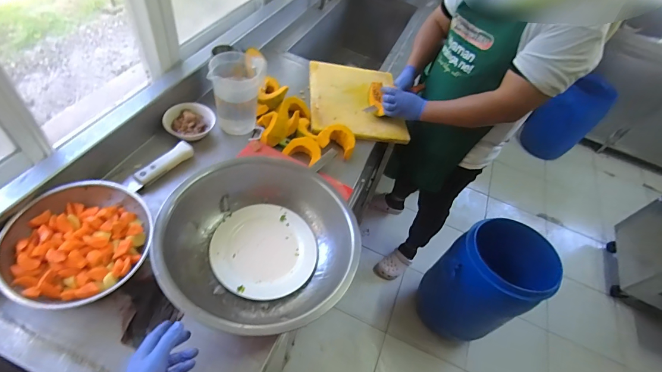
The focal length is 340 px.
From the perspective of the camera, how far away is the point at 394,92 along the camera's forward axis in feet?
3.690

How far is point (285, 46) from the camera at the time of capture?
4.696 feet

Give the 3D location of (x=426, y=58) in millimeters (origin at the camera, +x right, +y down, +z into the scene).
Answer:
(350, -467, 1261)

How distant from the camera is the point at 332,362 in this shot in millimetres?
1439

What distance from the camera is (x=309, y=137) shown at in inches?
41.37

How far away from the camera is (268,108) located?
1.089m

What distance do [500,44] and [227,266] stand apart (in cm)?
97.7

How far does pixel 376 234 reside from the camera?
2.021 meters

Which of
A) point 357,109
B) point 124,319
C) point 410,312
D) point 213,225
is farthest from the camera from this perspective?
point 410,312

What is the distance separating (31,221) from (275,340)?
56.6cm

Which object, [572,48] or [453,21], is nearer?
[572,48]

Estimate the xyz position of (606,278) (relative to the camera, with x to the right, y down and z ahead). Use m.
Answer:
(1.607, 0.544, 1.995)

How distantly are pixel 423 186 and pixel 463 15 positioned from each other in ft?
2.069

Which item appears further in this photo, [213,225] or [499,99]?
[499,99]

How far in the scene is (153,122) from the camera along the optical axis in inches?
37.37

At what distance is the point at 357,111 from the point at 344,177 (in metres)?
0.295

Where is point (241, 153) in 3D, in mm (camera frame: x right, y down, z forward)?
(-264, -93, 980)

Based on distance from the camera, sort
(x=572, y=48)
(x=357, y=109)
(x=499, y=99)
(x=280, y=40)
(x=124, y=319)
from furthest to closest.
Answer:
(x=280, y=40), (x=357, y=109), (x=499, y=99), (x=572, y=48), (x=124, y=319)

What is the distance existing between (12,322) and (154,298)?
25.1 cm

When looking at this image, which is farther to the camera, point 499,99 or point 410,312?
point 410,312

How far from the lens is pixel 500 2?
1039mm

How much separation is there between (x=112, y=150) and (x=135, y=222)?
0.236 m

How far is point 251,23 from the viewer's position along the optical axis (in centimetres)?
131.1
